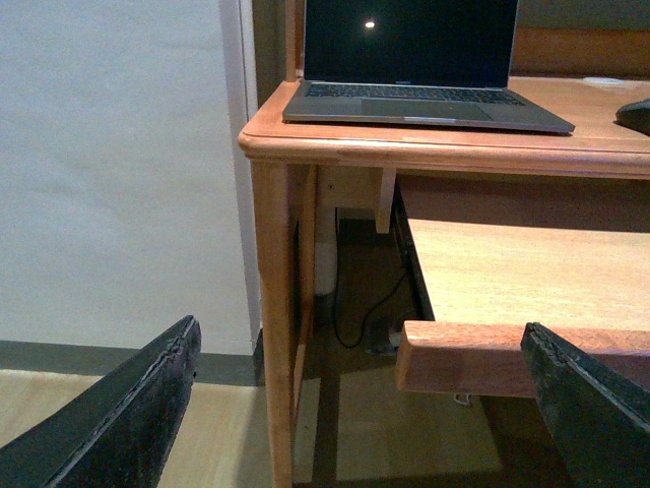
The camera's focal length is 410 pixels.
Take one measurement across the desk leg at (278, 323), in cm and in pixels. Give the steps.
Real size ≈ 3.8 cm
Endpoints: (263, 325), (292, 323)
Size in pixels = sqrt((292 - 263)^2 + (325 - 323)^2) = 29 px
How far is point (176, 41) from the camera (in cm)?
59.6
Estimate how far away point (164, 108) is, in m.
0.65
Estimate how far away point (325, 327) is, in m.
1.18
